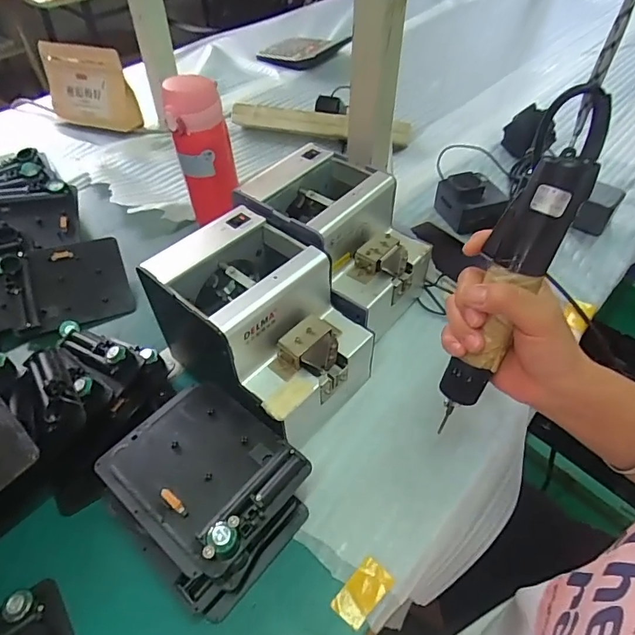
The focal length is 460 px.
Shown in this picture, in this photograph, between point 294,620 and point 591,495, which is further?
point 591,495

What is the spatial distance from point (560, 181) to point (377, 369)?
0.856 feet

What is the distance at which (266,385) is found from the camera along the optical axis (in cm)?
40.1

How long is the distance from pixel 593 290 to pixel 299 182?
38.4 centimetres

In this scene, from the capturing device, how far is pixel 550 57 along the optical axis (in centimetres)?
102.3

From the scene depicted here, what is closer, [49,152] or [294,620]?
[294,620]

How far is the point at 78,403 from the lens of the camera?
1.374 feet

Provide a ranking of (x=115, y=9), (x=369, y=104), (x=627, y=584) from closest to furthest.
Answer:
(x=627, y=584) → (x=369, y=104) → (x=115, y=9)

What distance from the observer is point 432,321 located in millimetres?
542

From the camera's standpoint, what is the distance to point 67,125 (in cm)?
88.5

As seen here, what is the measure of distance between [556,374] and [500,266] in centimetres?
8.9

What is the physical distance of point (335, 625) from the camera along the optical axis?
0.360 metres

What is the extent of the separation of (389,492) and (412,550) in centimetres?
5.1

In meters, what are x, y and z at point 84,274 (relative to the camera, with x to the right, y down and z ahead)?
(-0.292, -0.054, 0.581)

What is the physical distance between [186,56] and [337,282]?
960 millimetres

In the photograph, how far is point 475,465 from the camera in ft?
1.444

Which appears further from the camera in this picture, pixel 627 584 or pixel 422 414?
pixel 422 414

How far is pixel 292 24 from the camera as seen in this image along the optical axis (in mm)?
1264

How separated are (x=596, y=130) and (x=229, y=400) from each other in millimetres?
348

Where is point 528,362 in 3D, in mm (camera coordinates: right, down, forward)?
(153, 33, 339)

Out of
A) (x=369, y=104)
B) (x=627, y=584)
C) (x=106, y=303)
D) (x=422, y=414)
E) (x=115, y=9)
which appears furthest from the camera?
(x=115, y=9)

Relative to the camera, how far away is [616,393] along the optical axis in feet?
1.137

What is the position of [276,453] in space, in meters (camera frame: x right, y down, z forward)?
(-0.034, 0.113, 0.387)
